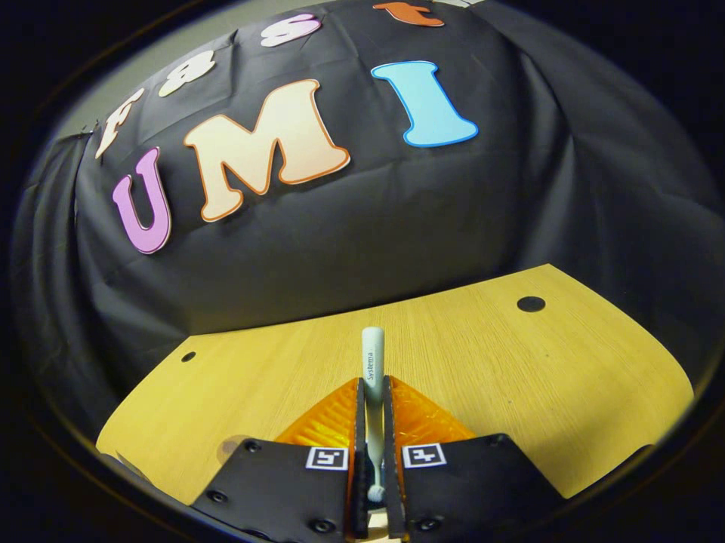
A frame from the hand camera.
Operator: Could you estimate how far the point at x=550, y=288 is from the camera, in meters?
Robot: Roughly 0.376 m
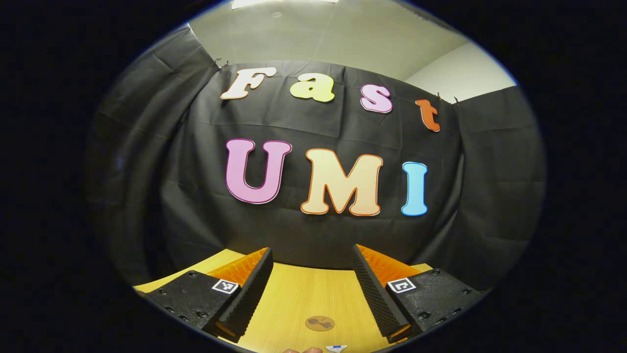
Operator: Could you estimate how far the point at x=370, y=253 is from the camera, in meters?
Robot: Roughly 0.115 m
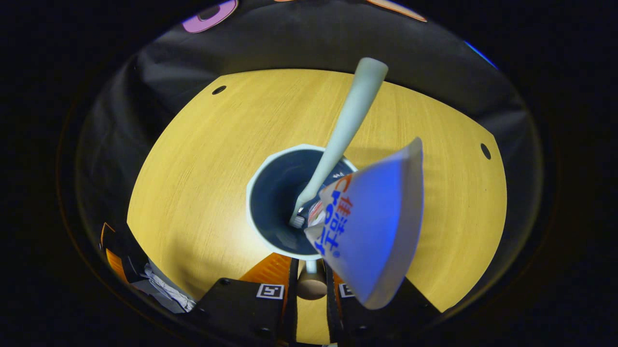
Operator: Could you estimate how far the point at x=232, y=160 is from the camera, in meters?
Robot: Roughly 0.228 m
